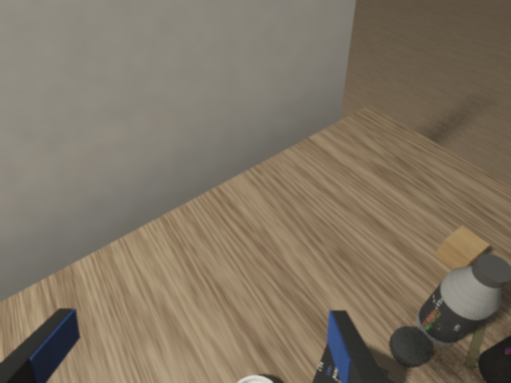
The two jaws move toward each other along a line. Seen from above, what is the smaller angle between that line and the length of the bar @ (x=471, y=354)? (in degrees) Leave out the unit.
53
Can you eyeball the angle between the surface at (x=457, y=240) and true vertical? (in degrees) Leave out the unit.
89
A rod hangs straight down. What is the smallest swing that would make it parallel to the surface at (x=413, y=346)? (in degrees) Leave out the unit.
90
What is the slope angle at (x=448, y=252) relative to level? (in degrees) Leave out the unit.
90
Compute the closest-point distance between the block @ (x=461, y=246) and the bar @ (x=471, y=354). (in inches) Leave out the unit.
2.2
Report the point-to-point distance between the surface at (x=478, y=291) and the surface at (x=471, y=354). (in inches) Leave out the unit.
5.5
